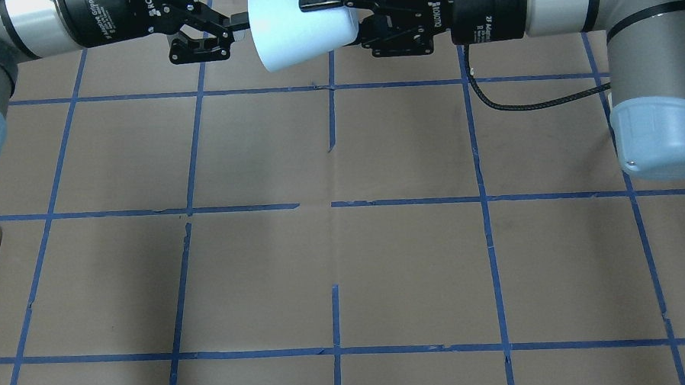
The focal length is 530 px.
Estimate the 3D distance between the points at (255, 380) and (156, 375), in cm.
14.7
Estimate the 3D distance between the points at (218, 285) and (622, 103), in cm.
62.3
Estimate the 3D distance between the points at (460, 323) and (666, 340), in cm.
29.3
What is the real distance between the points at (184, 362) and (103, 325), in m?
0.14
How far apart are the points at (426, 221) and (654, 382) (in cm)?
38.9
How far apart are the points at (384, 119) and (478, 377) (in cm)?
45.8
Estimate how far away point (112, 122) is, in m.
0.98
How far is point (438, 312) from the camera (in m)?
0.80
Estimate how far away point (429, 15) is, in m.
0.45
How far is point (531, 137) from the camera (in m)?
0.91
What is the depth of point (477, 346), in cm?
77.7
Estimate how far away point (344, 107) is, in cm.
96.4
